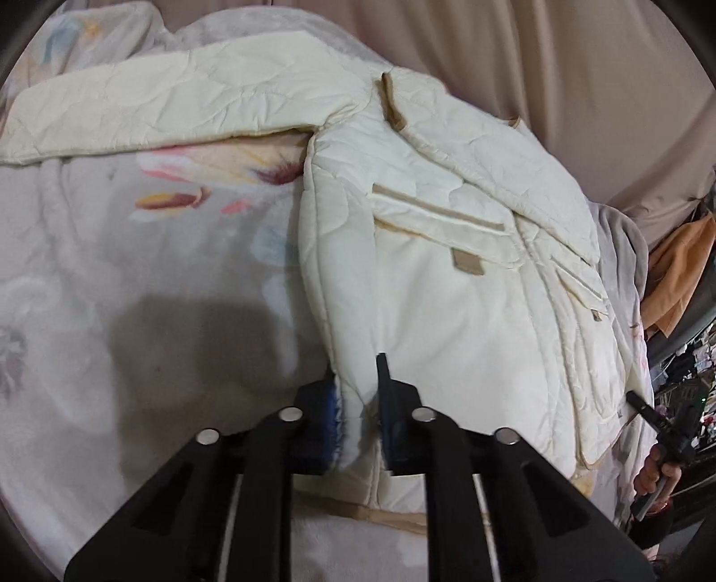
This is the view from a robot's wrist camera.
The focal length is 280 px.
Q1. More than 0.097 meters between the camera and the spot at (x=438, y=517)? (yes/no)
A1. no

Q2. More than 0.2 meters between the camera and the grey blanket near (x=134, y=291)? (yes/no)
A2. no

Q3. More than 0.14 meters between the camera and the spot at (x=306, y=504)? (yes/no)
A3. no

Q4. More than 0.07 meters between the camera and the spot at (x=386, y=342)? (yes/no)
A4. yes

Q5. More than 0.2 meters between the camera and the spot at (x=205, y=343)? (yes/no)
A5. no

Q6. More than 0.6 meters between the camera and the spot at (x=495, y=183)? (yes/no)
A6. no

